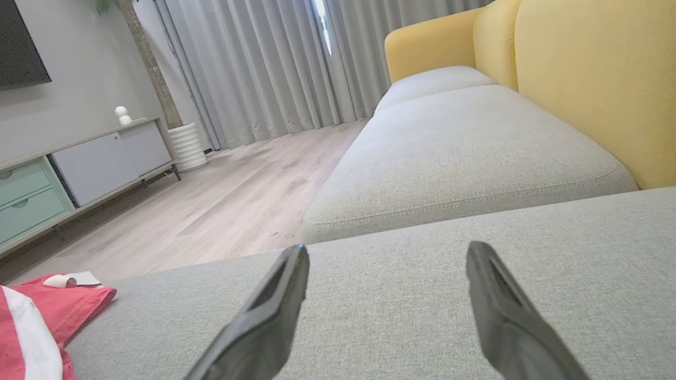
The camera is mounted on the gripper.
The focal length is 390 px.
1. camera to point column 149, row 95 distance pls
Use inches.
140.8in
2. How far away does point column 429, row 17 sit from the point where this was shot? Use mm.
3404mm
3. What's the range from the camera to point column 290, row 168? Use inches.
103.2in
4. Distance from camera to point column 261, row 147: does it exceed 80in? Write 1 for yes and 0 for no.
1
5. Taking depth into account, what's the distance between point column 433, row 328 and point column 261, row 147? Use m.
3.472m
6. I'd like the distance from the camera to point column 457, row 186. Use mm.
607mm
